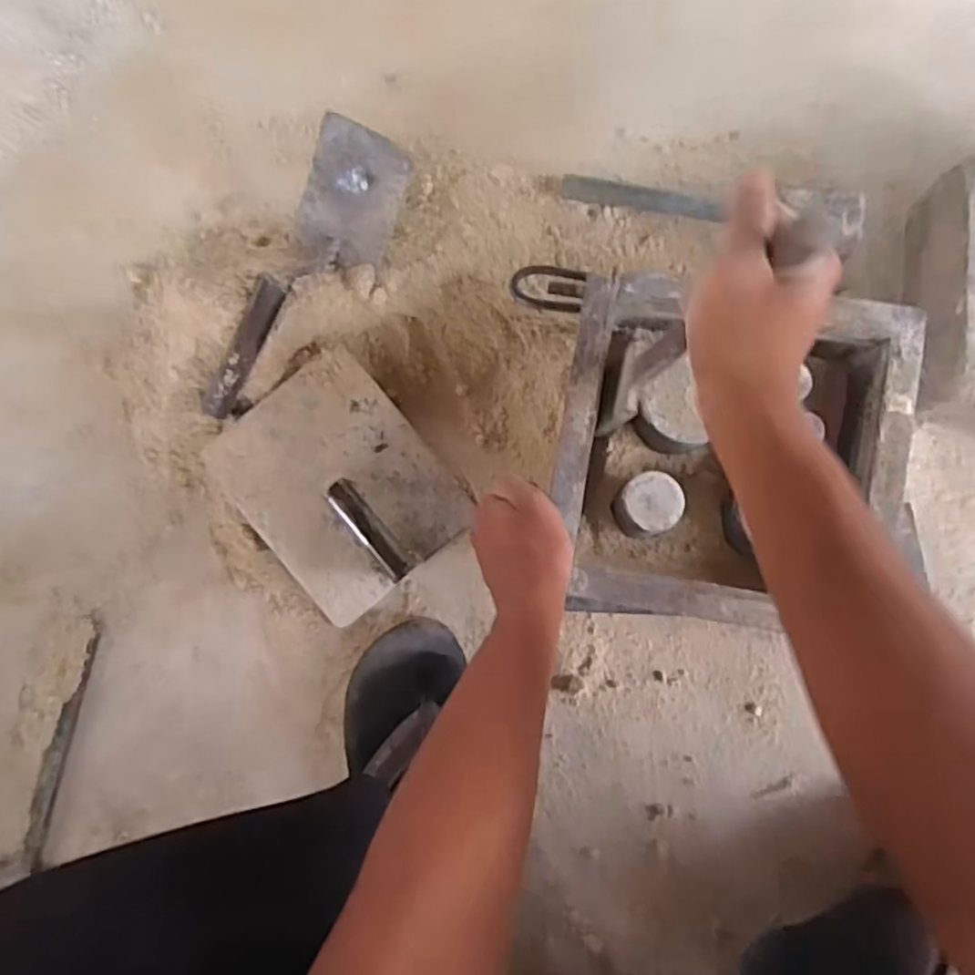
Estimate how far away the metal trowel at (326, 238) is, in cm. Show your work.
Edges: (349, 118), (220, 420)
True span: about 29.3 cm
Span in the image = sqrt((349 - 220)^2 + (420 - 118)^2) = 328 px
Focal length: about 690 px
Distance = focal length * true span / span in the image = 690 * 29.3 / 328 = 61.6 cm
